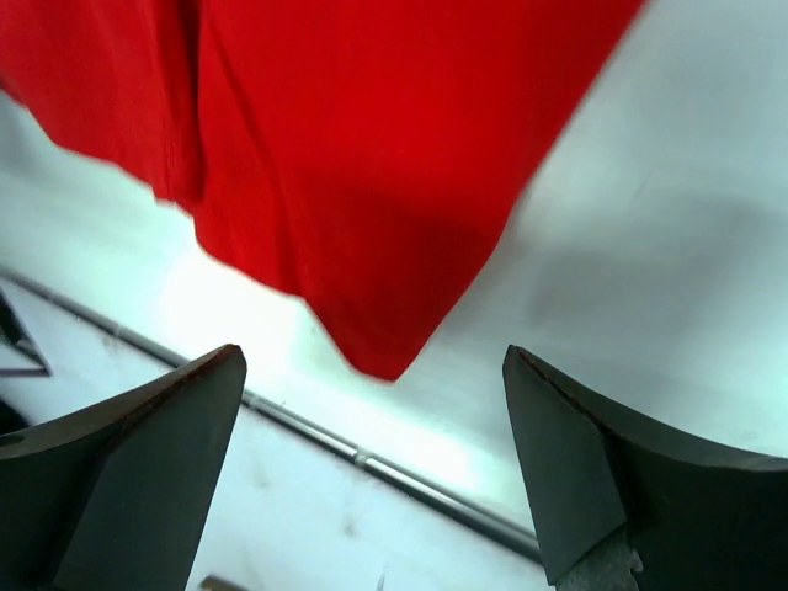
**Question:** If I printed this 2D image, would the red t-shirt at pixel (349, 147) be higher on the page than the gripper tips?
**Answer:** yep

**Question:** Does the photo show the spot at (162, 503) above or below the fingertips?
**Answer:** below

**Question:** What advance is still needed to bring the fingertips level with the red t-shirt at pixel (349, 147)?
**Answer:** around 3.6 centimetres

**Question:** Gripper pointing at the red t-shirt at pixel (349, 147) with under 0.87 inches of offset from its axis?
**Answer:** nope

